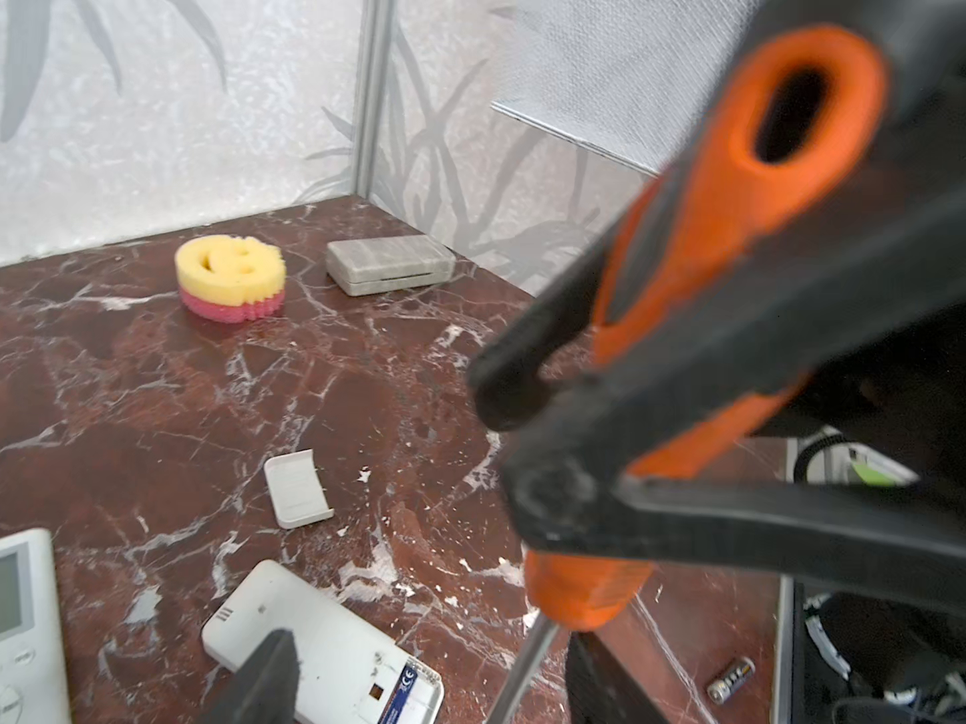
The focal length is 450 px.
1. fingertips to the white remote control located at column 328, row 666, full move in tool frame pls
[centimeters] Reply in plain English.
I'd say 5.4 cm to the left, 14.0 cm down and 9.4 cm forward.
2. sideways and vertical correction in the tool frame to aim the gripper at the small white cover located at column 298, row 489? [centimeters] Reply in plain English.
To line the gripper up with the small white cover located at column 298, row 489 in its own frame, it should move 9.4 cm to the left and 11.3 cm down.
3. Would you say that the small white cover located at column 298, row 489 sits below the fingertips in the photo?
No.
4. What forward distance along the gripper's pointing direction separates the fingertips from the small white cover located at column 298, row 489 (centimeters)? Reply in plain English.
20.3 cm forward.
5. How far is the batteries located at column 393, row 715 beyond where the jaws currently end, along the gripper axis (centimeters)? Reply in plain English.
Roughly 8.0 cm.
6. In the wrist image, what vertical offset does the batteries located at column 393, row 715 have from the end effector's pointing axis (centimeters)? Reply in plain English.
That's 15.6 cm down, gripper frame.
